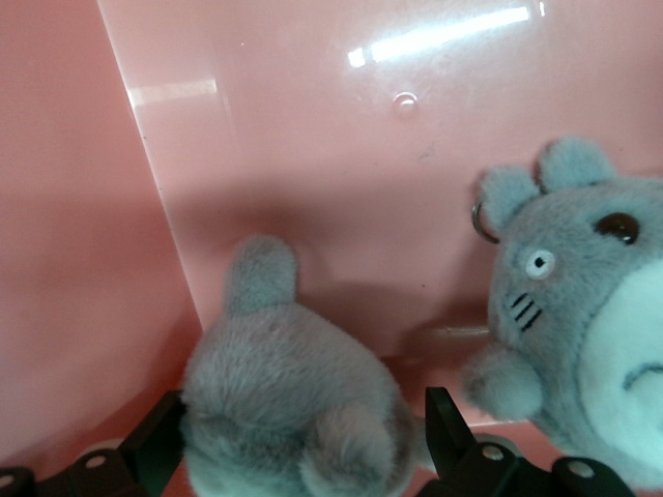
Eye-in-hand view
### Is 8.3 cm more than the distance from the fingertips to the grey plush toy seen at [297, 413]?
yep

